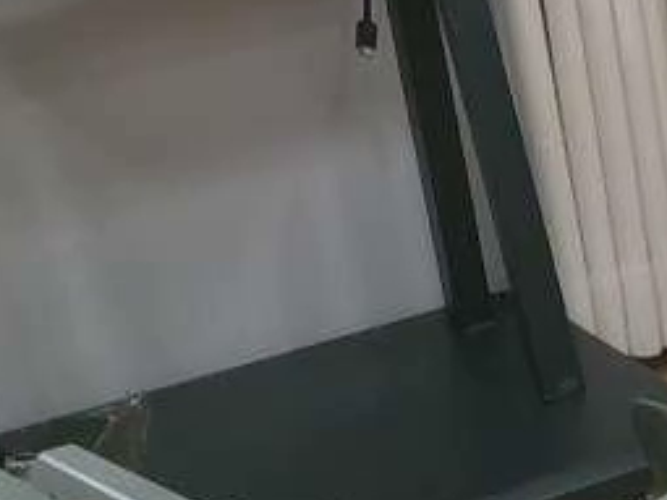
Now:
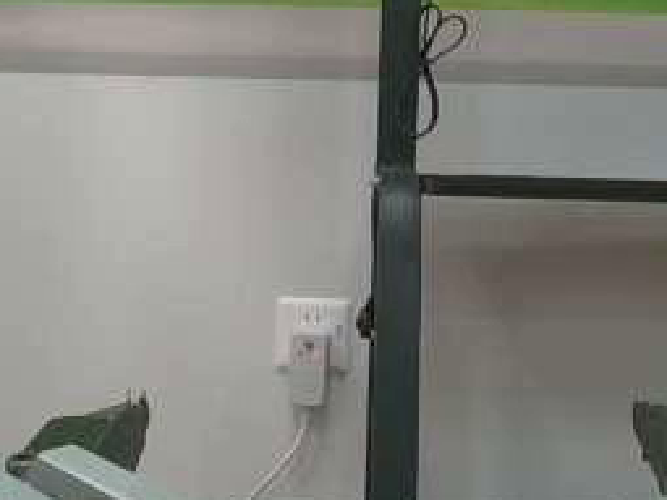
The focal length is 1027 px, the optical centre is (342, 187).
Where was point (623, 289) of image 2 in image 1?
[161, 32]
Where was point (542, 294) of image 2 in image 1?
[75, 60]
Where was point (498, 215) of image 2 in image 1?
out of view
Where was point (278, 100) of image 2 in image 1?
out of view
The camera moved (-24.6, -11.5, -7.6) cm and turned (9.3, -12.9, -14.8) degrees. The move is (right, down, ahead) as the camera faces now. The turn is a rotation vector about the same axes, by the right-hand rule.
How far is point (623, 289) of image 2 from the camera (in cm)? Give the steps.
Same point in image 1: (161, 32)
Lens distortion: small
Without the rotation = (161, 32) rotated by (-9.3, 12.9, 14.8) degrees = (416, 189)
Shift in x = 416 - 623 = -207 px
Pixels from centre = 416 - 342 = 74 px
Depth = (focal length · move right - pixels from centre · move ahead) / shift = (1027 · (-24.6) - 74 · (-7.6)) / (-207) = (-25264.2 - (-562.4)) / (-207) = -24701.8 / (-207) = 119.3 cm
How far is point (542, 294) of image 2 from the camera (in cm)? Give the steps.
Same point in image 1: (75, 60)
Lens distortion: small
Without the rotation = (75, 60) rotated by (-9.3, 12.9, 14.8) degrees = (330, 195)
Shift in x = 330 - 542 = -212 px
Pixels from centre = 330 - 342 = -12 px
Depth = (focal length · move right - pixels from centre · move ahead) / shift = (1027 · (-24.6) - (-12) · (-7.6)) / (-212) = (-25264.2 - 91.2) / (-212) = -25355.4 / (-212) = 119.6 cm
